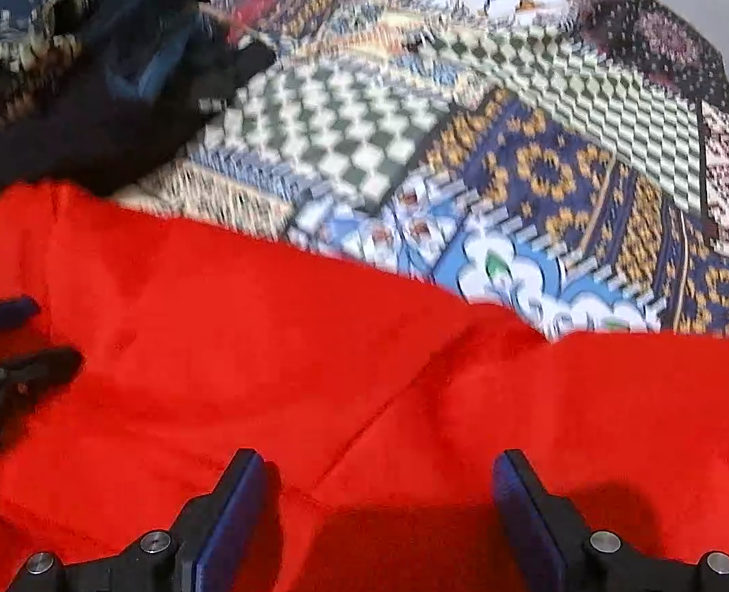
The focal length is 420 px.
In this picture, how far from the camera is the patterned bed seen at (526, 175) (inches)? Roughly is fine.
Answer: Around 10 in.
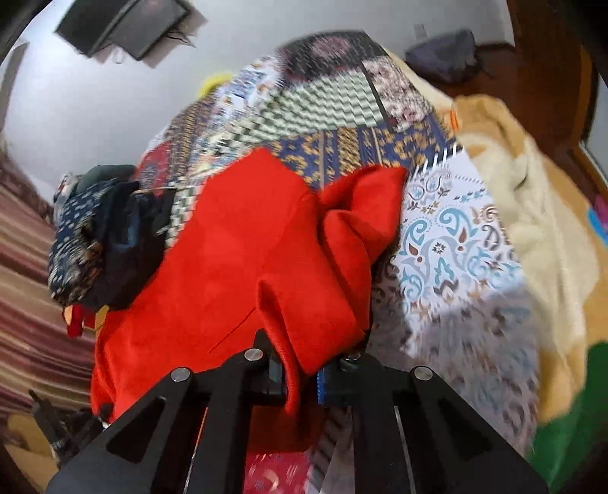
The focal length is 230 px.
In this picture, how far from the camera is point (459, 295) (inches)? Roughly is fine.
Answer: Around 4 in.
